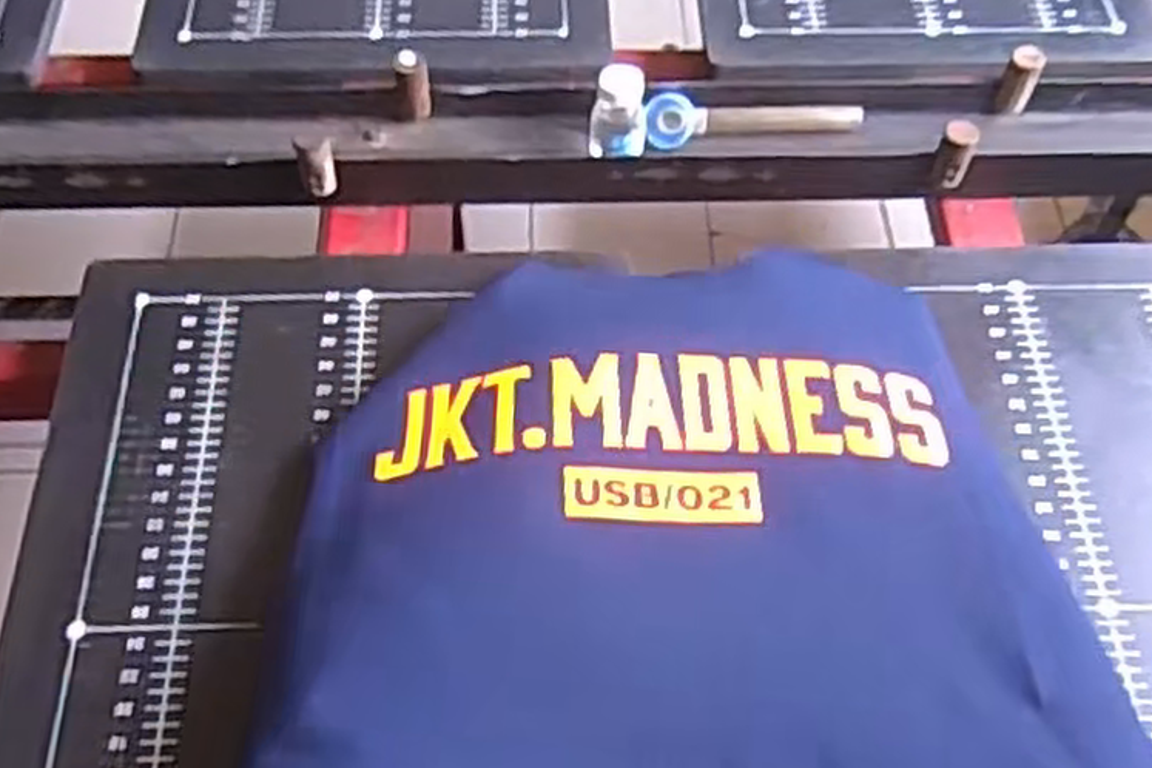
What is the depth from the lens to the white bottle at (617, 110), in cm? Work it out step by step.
Edge pixels: (618, 61), (616, 159)
Actual size parallel to the image plane ≈ 7.5 cm
Size in pixels = √((618 - 616)² + (159 - 61)²) = 98 px
Focal length ≈ 1150 px
Distance = focal length × actual size / size in pixels = 1150 × 7.5 / 98 = 88.0 cm
